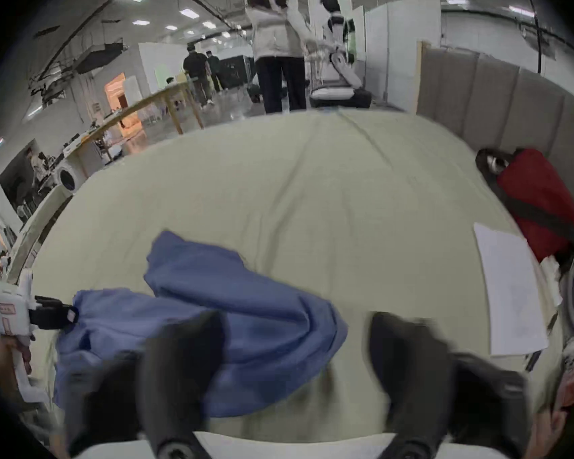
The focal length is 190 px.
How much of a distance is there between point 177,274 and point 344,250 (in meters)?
0.21

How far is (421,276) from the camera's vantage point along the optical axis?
7.29 inches

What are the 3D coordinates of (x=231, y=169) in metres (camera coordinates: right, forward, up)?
(-0.124, 0.402, 0.133)

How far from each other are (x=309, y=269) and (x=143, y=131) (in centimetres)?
640.4

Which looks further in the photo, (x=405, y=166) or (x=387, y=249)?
(x=405, y=166)

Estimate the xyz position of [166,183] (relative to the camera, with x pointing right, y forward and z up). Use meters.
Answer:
(-0.311, 0.421, 0.119)

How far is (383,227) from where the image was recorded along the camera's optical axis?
0.24m

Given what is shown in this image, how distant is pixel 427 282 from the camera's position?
0.587 feet

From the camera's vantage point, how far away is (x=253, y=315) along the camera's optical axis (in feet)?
0.54

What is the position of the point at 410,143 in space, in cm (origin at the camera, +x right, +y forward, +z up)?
(33.1, 41.1, 23.5)

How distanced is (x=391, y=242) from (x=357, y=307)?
0.10 m

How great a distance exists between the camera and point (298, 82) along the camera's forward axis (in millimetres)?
1198

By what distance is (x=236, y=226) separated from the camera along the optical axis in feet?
0.91

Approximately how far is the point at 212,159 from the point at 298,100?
1.26 meters

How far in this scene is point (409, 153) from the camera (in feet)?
1.22

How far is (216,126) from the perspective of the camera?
2.347ft

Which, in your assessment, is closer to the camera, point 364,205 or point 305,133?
point 364,205

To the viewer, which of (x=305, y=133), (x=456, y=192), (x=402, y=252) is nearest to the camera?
(x=402, y=252)

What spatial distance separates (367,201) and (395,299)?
0.524ft

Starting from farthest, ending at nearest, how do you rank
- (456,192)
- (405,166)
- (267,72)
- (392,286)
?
1. (267,72)
2. (405,166)
3. (456,192)
4. (392,286)

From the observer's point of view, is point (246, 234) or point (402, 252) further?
point (246, 234)

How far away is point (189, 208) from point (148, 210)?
12.9cm

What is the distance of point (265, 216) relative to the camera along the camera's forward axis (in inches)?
11.24
